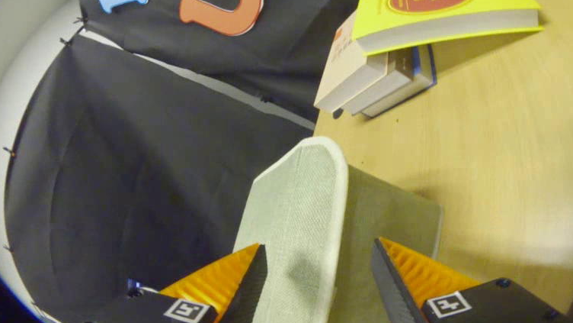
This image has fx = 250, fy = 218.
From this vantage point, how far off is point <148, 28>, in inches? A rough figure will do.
That's 31 inches.
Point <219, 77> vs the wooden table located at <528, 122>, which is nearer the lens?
the wooden table located at <528, 122>
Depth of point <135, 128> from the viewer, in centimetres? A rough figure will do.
About 90 centimetres from the camera.
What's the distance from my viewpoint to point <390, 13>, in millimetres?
266 millimetres or so.
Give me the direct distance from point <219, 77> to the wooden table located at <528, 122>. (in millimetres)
Estimated: 1060 millimetres.
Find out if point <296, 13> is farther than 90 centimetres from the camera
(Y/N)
N
